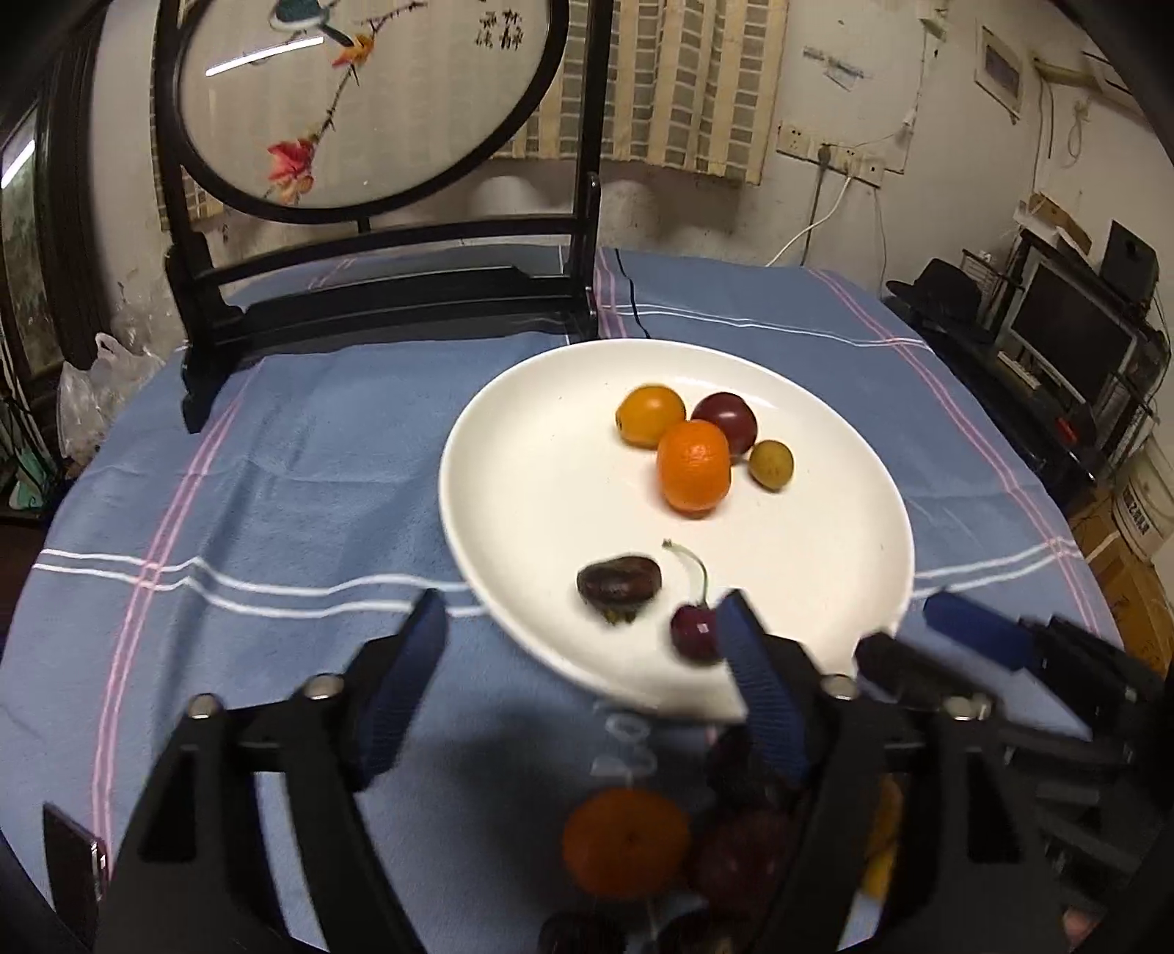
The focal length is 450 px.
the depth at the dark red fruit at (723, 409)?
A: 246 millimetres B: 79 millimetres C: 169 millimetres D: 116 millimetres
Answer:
A
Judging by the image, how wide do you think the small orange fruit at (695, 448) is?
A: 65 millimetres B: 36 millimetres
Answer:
B
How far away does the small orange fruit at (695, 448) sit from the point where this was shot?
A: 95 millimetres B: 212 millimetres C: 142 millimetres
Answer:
B
